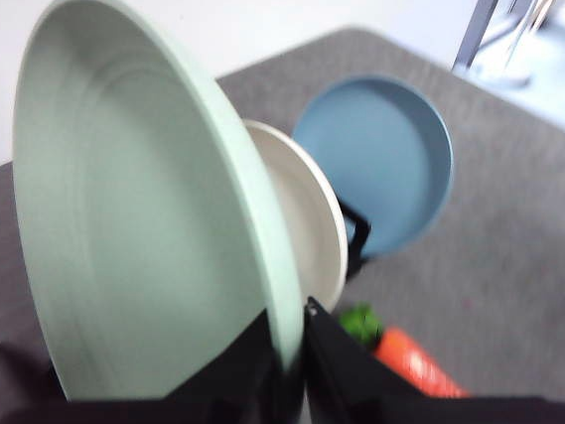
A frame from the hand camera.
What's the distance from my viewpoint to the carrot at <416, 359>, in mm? Roughly 417 millimeters from the viewpoint.
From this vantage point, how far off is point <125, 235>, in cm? I'd say 21.2 centimeters.
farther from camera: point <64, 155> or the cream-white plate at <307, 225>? The cream-white plate at <307, 225>, I'd say.
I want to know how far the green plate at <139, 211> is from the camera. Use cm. The green plate at <139, 211> sits about 20.2 centimeters away.
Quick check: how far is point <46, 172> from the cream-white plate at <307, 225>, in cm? Roughly 20.7 centimeters.
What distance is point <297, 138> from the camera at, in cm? That's 51.7 centimeters.
